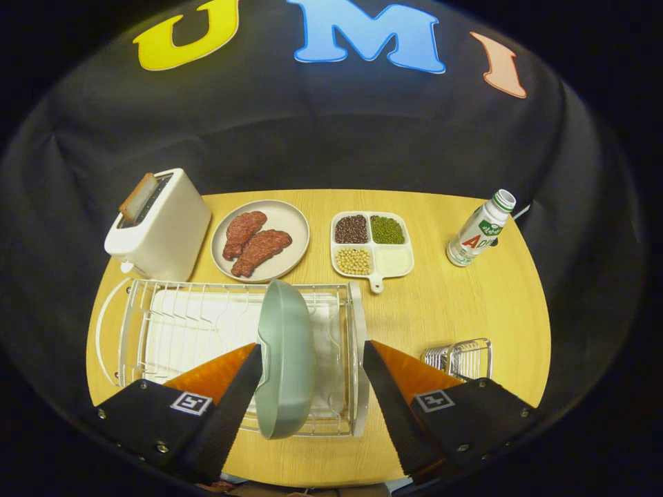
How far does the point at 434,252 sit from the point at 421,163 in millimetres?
317

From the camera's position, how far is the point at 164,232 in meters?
0.309

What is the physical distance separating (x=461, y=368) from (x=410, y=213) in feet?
1.291

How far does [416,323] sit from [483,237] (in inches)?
8.03

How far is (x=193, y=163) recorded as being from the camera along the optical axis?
49.4 centimetres

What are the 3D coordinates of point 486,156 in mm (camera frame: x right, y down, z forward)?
(478, -326, 514)

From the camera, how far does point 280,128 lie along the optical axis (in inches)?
17.95

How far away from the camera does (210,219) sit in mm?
492

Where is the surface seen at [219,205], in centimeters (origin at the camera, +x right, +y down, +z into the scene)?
(-28.3, -12.9, 51.6)

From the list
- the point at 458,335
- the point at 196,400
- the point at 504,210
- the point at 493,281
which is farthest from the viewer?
the point at 493,281

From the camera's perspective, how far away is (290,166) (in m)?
0.560

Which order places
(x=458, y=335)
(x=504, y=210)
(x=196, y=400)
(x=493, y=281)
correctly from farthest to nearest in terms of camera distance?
(x=493, y=281), (x=458, y=335), (x=504, y=210), (x=196, y=400)

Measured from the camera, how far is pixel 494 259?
0.428 m

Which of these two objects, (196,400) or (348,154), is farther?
(348,154)

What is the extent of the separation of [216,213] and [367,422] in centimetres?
59.0

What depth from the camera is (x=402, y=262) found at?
409 mm

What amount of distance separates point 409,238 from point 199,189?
591mm

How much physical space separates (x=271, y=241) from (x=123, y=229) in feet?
0.938

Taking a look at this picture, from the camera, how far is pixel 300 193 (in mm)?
540

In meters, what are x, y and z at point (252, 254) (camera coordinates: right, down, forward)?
(-0.147, 0.012, 0.404)

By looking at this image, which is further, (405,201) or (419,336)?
(405,201)

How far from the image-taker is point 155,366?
0.262 meters
